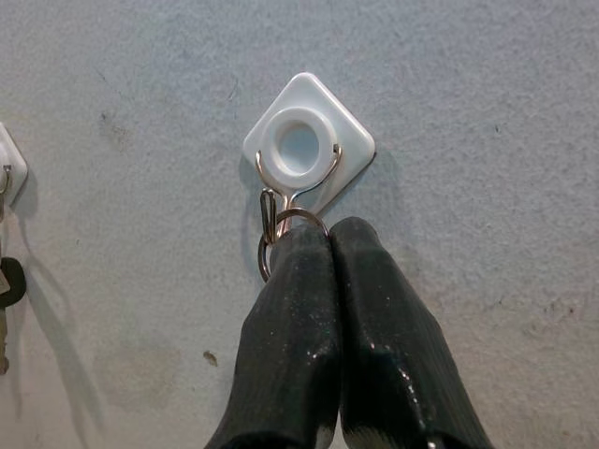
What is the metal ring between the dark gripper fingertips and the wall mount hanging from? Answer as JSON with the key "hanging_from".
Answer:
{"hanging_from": "wire hook on the white diamond-shaped mount"}
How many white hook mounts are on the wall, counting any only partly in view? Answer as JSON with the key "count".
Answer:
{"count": 2}
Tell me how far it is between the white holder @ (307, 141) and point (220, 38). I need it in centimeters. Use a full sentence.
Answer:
Going straight from the white holder @ (307, 141) to point (220, 38) covers 6.3cm.
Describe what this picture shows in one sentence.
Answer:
Two dark gripper fingers reach up to a metal ring hanging from a white diamond-shaped hook on a pale wall, with another hook holding keys partly visible at the left edge.
